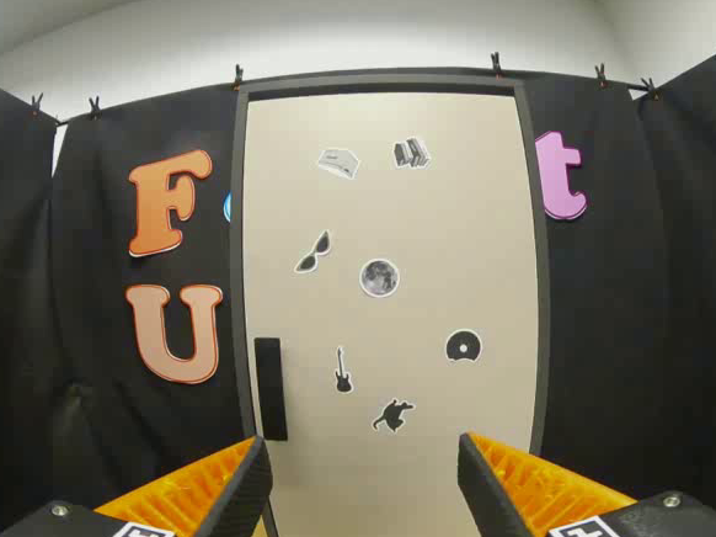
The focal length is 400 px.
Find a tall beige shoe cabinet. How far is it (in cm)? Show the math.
Location: (389, 333)
Opposite edges: (244, 329), (546, 324)
Apparent span = √((546 − 244)² + (329 − 324)²) = 302 px
Actual span ≈ 33.9 cm
Distance from the camera = focal length × actual span / apparent span = 400 × 33.9 / 302 = 44.9 cm
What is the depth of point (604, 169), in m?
1.046
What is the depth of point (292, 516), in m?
0.437
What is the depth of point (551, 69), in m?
1.107
